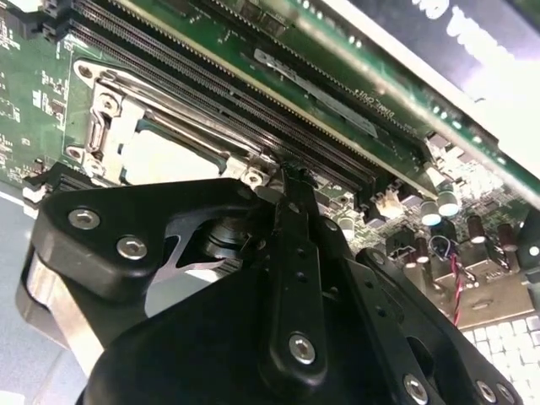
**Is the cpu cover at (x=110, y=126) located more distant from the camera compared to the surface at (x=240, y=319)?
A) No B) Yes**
B

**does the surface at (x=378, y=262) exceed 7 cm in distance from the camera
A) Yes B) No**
A

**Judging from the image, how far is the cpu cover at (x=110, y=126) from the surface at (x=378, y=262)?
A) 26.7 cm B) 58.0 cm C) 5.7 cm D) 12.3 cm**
D

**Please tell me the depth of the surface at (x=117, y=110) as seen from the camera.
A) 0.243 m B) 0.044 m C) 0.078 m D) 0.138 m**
D

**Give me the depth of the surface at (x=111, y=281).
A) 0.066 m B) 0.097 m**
A

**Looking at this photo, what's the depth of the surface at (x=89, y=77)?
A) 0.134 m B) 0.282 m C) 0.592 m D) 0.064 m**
A

